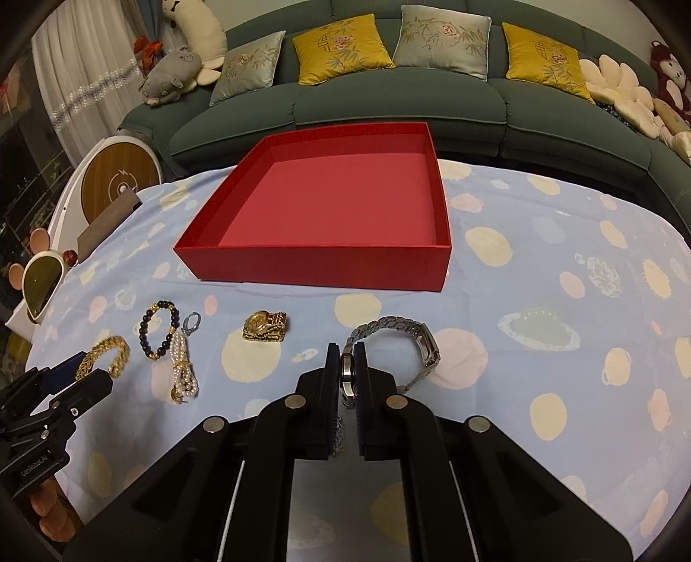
the surface at <529, 254> camera range (mm): 202
camera range to the silver watch at pixel <391, 346> (mm): 177
extra camera distance the surface at <213, 101> compared to the surface at <554, 157> (mm): 452
depth to the surface at <303, 294> (mm): 217
the surface at <270, 303> camera distance (mm): 217
